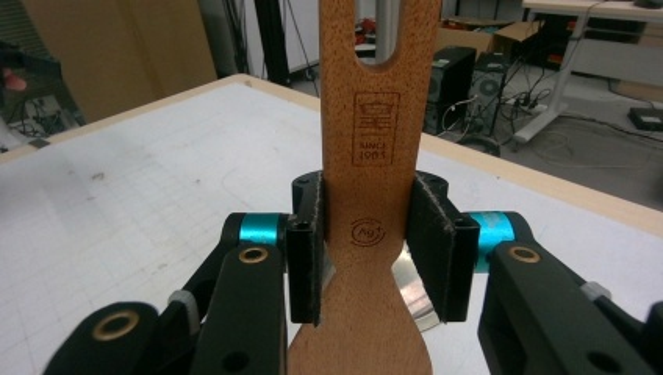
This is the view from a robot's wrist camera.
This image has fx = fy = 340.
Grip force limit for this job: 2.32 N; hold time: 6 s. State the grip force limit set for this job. 2.32 N
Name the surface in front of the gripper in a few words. A white tabletop with wooden edging
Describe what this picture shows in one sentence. A black two-fingered gripper with shiny blue parts holds a flat wooden utensil upright over a white tabletop in a cluttered room.
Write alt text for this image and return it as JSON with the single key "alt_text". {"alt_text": "Black gripper jaws clamping a wooden utensil with a slotted end above a white table"}
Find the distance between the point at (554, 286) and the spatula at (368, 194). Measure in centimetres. 4.8 centimeters.
